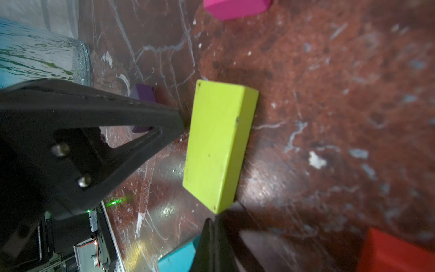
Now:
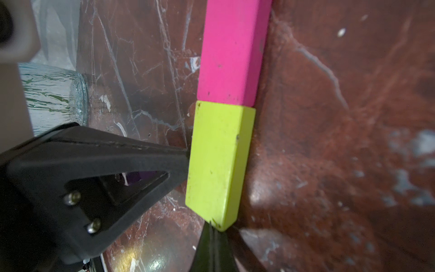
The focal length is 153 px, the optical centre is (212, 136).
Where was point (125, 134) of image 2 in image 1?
[127, 84]
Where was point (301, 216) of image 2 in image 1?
[338, 72]
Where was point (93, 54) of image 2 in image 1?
[94, 15]
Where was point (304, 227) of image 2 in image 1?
[342, 84]
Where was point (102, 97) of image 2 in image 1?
[104, 56]
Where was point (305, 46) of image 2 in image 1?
out of view
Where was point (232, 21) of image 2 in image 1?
out of view
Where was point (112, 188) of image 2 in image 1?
moved
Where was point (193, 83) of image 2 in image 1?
out of view
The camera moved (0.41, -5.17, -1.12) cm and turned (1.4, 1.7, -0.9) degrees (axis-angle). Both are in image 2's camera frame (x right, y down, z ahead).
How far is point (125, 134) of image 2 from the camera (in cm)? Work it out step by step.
Same point in image 1: (127, 84)
Lens distortion: small
With the camera's turn undone = (127, 84) rotated by (-1.4, -1.7, 0.9) degrees = (122, 86)
Shift in y = 86 - 134 = -48 px
Pixels from centre = 86 - 136 = -50 px
Depth = (focal length * move down - pixels from centre * move ahead) / shift = (153 * (-5.17) - (-50) * (-1.12)) / (-48) = (-791.01 - 56) / (-48) = -847.01 / (-48) = 17.6 cm
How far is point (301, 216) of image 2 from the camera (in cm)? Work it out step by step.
Same point in image 1: (338, 72)
Lens distortion: small, but non-square pixels can throw off triangulation
Depth by eye ≈ 6.7 cm
